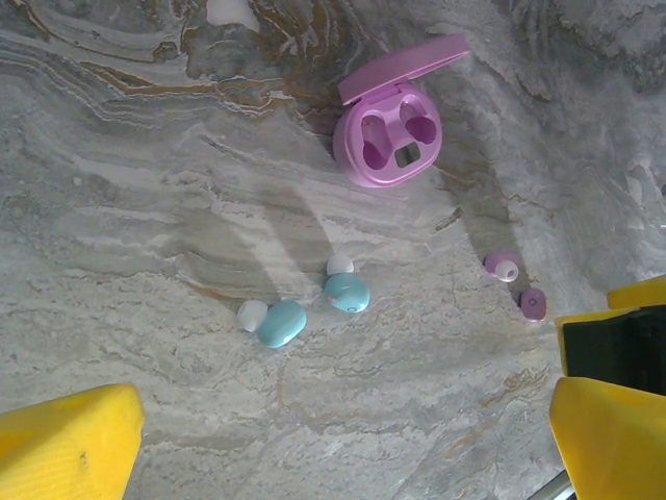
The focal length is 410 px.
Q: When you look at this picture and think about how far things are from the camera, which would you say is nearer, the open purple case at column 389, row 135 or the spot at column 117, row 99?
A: spot at column 117, row 99
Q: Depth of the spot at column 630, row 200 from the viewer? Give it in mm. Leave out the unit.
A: 351
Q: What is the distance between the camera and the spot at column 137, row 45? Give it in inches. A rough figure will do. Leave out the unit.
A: 6
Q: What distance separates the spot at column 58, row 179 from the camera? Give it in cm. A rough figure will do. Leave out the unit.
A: 13
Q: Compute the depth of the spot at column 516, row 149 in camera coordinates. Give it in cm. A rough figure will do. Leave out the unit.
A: 26
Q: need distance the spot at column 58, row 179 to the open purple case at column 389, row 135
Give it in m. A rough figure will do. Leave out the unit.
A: 0.13
